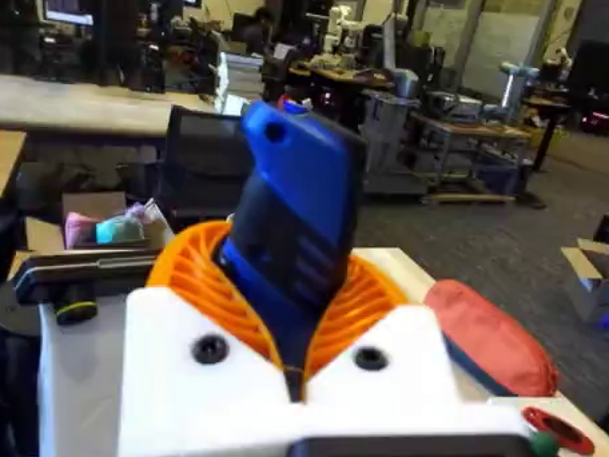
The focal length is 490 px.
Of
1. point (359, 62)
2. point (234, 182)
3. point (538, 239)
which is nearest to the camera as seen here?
point (234, 182)

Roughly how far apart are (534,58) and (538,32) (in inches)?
9.79

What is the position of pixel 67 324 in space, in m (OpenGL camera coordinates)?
(-0.122, -0.049, -0.248)

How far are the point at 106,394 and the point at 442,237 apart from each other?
369.9cm

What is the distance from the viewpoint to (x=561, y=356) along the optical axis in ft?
8.284

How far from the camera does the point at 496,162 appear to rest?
4955 millimetres

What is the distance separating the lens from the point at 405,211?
163.55 inches

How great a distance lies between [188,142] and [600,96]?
248.71 inches

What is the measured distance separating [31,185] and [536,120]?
5.659 metres

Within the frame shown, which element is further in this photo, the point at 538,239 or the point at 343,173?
the point at 538,239

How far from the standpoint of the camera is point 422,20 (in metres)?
5.260

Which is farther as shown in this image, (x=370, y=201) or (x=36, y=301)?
(x=370, y=201)

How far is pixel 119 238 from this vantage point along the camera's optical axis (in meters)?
0.996

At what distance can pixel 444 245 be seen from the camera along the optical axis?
3627 millimetres

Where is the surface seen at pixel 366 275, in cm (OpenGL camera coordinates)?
(2.2, -1.7, -17.4)

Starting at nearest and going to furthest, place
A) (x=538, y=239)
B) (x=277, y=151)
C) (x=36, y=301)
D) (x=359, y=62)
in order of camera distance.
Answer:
(x=277, y=151), (x=36, y=301), (x=538, y=239), (x=359, y=62)

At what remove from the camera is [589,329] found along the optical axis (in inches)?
111.86

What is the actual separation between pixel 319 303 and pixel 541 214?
5.125m

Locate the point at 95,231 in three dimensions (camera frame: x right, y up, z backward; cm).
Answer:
(-43.2, -0.7, -99.8)

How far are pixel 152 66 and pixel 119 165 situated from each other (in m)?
0.702

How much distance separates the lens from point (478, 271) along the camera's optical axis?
3315 millimetres

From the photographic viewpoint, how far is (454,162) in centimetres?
495.5

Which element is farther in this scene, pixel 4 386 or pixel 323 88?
pixel 323 88
